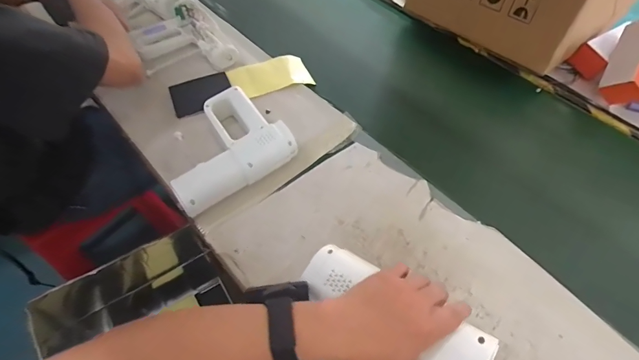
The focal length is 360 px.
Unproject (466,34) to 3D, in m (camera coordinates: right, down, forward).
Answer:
(0.326, -0.322, 0.798)

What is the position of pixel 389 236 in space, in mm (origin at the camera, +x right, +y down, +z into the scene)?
(110, 89, 569)

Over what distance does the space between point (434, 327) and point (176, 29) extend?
0.837m

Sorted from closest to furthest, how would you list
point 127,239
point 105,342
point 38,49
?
1. point 105,342
2. point 38,49
3. point 127,239

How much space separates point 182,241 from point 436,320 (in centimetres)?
78.8

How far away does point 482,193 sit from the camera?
0.759 m

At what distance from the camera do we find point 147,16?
3.289 ft

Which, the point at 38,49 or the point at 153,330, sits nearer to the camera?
the point at 153,330

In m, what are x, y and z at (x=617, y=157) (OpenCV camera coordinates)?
(0.587, -0.045, 0.709)

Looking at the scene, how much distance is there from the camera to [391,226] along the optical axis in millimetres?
575

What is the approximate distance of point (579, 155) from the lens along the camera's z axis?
2.391 feet

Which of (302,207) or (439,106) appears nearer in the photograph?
(302,207)

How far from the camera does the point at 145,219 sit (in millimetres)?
1385

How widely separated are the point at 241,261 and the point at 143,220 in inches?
39.78

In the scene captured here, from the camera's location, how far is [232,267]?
0.546m

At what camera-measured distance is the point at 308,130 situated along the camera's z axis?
69.7 centimetres

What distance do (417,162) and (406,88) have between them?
6.67 inches

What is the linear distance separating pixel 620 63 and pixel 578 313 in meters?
0.557

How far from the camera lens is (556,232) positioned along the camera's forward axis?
0.708m

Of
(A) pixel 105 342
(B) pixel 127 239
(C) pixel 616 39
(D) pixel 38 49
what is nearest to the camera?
(A) pixel 105 342

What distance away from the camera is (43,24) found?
0.502m

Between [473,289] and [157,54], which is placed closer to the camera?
[473,289]

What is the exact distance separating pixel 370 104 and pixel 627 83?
50.2cm
